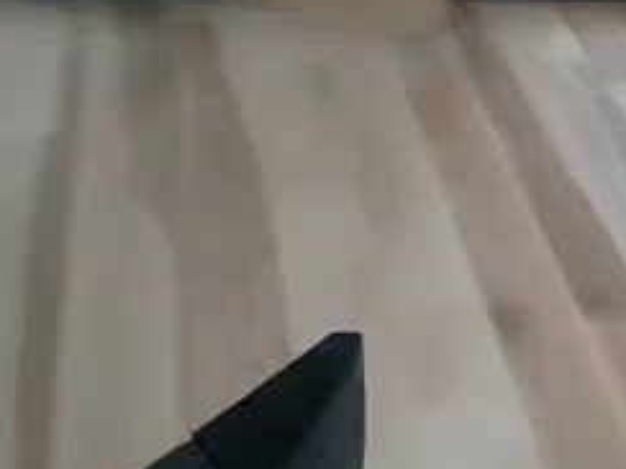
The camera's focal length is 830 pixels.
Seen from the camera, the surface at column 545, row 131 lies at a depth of 47.0 cm.
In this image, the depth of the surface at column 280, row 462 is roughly 7.2 cm.
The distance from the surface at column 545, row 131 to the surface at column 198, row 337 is 23.8 cm.
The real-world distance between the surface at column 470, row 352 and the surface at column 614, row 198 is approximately 14.0 cm.
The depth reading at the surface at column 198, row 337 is 35.2 cm.
